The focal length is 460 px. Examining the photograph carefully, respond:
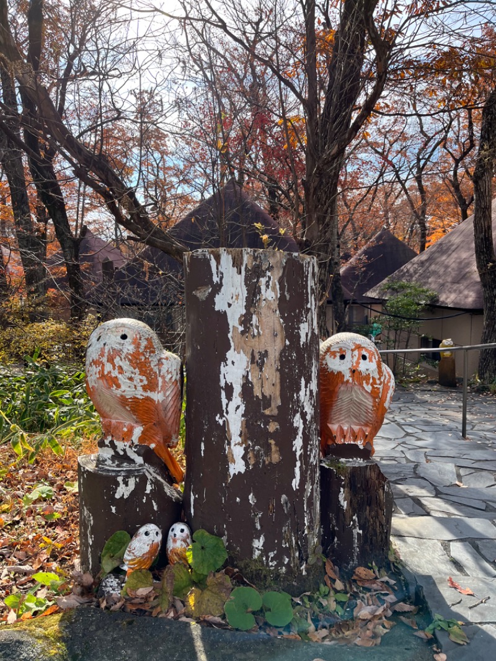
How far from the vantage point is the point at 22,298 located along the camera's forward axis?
8.10 metres

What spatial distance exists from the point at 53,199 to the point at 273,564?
861 centimetres

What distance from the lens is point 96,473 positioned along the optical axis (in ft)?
7.05

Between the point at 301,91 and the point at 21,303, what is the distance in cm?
564

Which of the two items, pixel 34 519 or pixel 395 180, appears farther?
pixel 395 180

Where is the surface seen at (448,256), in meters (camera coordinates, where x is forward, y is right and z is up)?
(11.88, 5.15, 1.90)

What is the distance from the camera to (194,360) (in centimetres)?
221

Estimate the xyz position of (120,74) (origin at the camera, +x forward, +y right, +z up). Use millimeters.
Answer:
(5426, -1495, 3008)

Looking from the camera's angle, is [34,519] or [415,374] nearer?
[34,519]

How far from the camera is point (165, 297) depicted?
286 inches

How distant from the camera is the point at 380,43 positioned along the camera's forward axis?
13.4 feet

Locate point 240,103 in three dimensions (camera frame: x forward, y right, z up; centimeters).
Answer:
(546, -9, 268)

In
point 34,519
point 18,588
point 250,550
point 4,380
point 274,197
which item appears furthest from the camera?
point 274,197

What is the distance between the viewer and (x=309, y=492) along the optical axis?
2217mm

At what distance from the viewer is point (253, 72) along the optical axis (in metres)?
4.93

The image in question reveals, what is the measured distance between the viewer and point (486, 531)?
3.17m

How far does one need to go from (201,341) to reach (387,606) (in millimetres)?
1535

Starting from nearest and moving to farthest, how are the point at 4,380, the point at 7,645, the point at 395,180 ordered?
the point at 7,645, the point at 4,380, the point at 395,180

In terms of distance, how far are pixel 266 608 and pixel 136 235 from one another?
4.01 metres

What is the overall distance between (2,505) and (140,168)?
364 centimetres

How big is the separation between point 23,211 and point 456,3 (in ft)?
28.0

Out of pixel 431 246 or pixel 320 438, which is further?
pixel 431 246

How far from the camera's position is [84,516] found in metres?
2.21
